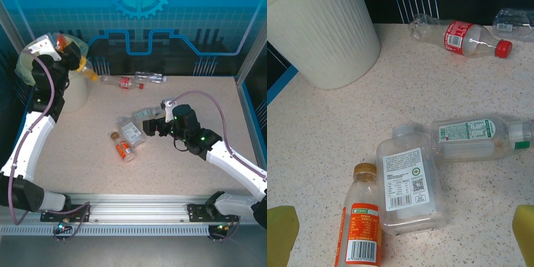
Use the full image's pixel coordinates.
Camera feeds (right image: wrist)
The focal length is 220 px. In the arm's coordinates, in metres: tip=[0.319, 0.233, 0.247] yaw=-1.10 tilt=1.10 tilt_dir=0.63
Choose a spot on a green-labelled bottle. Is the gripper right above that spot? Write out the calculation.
Green-labelled bottle: pixel (484, 136)
Spot straight below the gripper: (458, 264)
Offset right in the image: about 0.062 m
Offset up in the image: about 0.144 m
Image right, in the arm's axes = (cos(yaw), sin(yaw)) = (cos(-1.10), sin(-1.10)) = (0.454, -0.891)
Image up, in the arm's axes = (-sin(yaw), cos(yaw)) = (0.891, 0.454)
Move = offset right * image right + offset up * image up = 0.062 * (0.454, -0.891) + 0.144 * (0.891, 0.454) = (0.156, 0.010) m
New position = tip + move = (0.319, 0.233) + (0.156, 0.010) = (0.475, 0.243) m
Distance to move = sqrt(0.156^2 + 0.010^2) = 0.156 m
Lined up (within 0.02 m)? 0.156 >= 0.02, so no
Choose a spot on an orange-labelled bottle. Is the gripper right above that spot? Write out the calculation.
Orange-labelled bottle: pixel (360, 228)
Spot straight below the gripper: (458, 264)
Offset right in the image: about -0.113 m
Offset up in the image: about 0.038 m
Image right, in the arm's axes = (cos(yaw), sin(yaw)) = (cos(-1.10), sin(-1.10)) = (0.454, -0.891)
Image up, in the arm's axes = (-sin(yaw), cos(yaw)) = (0.891, 0.454)
Move = offset right * image right + offset up * image up = -0.113 * (0.454, -0.891) + 0.038 * (0.891, 0.454) = (-0.017, 0.118) m
New position = tip + move = (0.319, 0.233) + (-0.017, 0.118) = (0.302, 0.351) m
Distance to move = sqrt((-0.017)^2 + 0.118^2) = 0.119 m
Lined up (within 0.02 m)? 0.119 >= 0.02, so no
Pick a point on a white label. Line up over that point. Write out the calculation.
White label: pixel (409, 186)
Spot straight below the gripper: (458, 264)
Offset right in the image: about -0.049 m
Offset up in the image: about 0.090 m
Image right, in the arm's axes = (cos(yaw), sin(yaw)) = (cos(-1.10), sin(-1.10)) = (0.454, -0.891)
Image up, in the arm's axes = (-sin(yaw), cos(yaw)) = (0.891, 0.454)
Move = offset right * image right + offset up * image up = -0.049 * (0.454, -0.891) + 0.090 * (0.891, 0.454) = (0.058, 0.085) m
New position = tip + move = (0.319, 0.233) + (0.058, 0.085) = (0.377, 0.318) m
Distance to move = sqrt(0.058^2 + 0.085^2) = 0.103 m
Lined up before the move (within 0.02 m)? 0.103 >= 0.02, so no
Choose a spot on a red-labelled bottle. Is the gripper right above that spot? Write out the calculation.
Red-labelled bottle: pixel (461, 39)
Spot straight below the gripper: (458, 264)
Offset right in the image: about 0.068 m
Offset up in the image: about 0.375 m
Image right, in the arm's axes = (cos(yaw), sin(yaw)) = (cos(-1.10), sin(-1.10)) = (0.454, -0.891)
Image up, in the arm's axes = (-sin(yaw), cos(yaw)) = (0.891, 0.454)
Move = offset right * image right + offset up * image up = 0.068 * (0.454, -0.891) + 0.375 * (0.891, 0.454) = (0.365, 0.110) m
New position = tip + move = (0.319, 0.233) + (0.365, 0.110) = (0.684, 0.343) m
Distance to move = sqrt(0.365^2 + 0.110^2) = 0.381 m
Lined up (within 0.02 m)? 0.381 >= 0.02, so no
